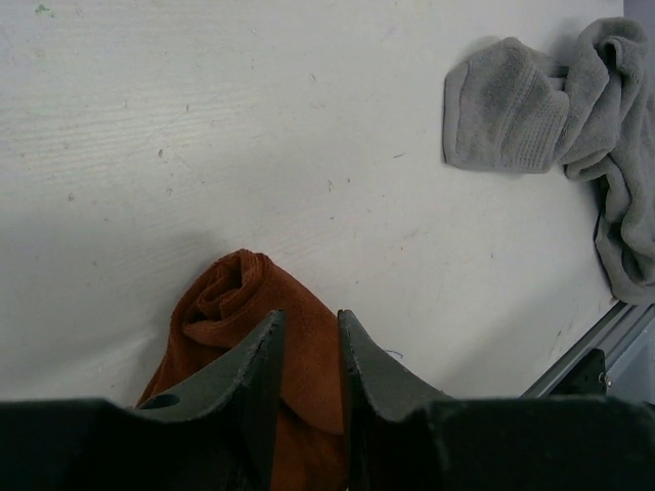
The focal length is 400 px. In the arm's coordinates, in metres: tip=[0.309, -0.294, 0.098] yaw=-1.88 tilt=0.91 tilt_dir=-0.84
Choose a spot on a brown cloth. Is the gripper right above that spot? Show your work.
Brown cloth: at (242, 286)
Spot straight below the gripper: (253, 290)
Offset right in the image ≈ -0.005 m
Offset up in the image ≈ 0.002 m
Image right, in the arm's axes = (cos(yaw), sin(yaw)) = (cos(-1.88), sin(-1.88)) = (-0.304, -0.953)
Image up, in the arm's axes = (-sin(yaw), cos(yaw)) = (0.953, -0.304)
Move = offset right × image right + offset up × image up = -0.005 × (-0.304, -0.953) + 0.002 × (0.953, -0.304) = (0.003, 0.004) m
Target = tip + move = (0.309, -0.294) + (0.003, 0.004) = (0.312, -0.290) m
Distance to move = √(0.003² + 0.004²) = 0.005 m
Lined up (within 0.02 m)? 0.005 < 0.02, so yes
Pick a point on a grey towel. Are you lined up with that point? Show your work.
Grey towel: at (524, 113)
Spot straight below the gripper: (253, 290)
Offset right in the image ≈ 0.236 m
Offset up in the image ≈ 0.119 m
Image right, in the arm's axes = (cos(yaw), sin(yaw)) = (cos(-1.88), sin(-1.88)) = (-0.304, -0.953)
Image up, in the arm's axes = (-sin(yaw), cos(yaw)) = (0.953, -0.304)
Move = offset right × image right + offset up × image up = 0.236 × (-0.304, -0.953) + 0.119 × (0.953, -0.304) = (0.042, -0.261) m
Target = tip + move = (0.309, -0.294) + (0.042, -0.261) = (0.351, -0.555) m
Distance to move = √(0.042² + (-0.261)²) = 0.264 m
Lined up (within 0.02 m)? 0.264 ≥ 0.02, so no
